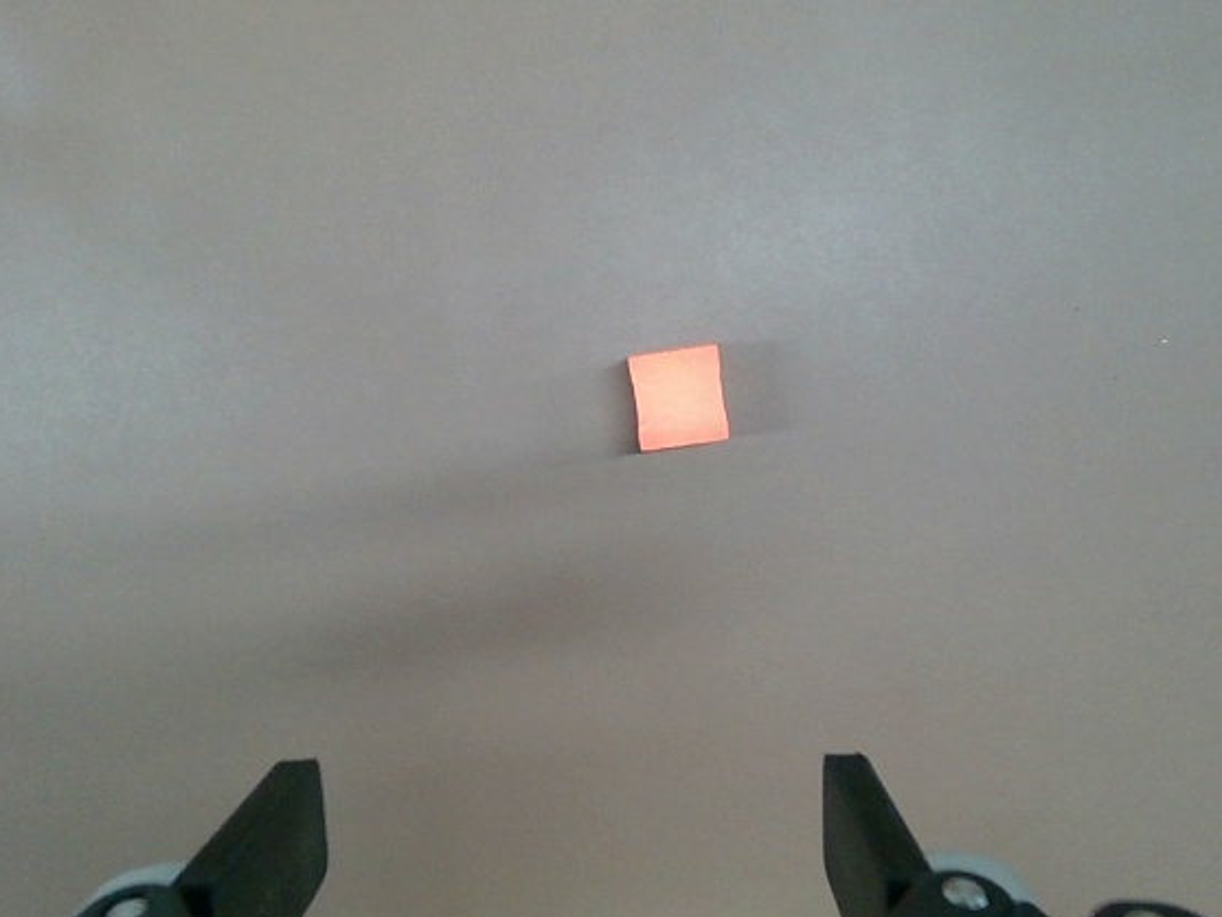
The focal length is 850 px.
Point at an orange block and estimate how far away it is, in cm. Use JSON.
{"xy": [681, 411], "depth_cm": 57.1}
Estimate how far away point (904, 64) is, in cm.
58.0
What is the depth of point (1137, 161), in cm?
58.2
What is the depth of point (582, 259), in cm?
61.0
